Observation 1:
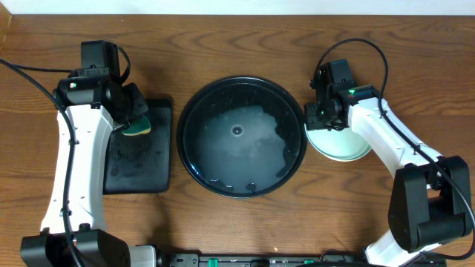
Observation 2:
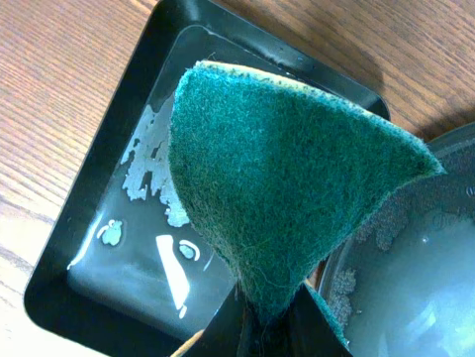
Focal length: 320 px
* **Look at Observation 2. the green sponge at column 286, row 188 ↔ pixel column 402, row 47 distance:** 259 millimetres
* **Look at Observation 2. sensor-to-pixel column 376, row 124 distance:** 65 millimetres
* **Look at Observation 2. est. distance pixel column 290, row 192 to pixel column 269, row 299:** 25 millimetres
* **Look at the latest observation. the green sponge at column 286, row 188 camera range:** 69 millimetres
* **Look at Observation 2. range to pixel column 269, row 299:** 72 millimetres
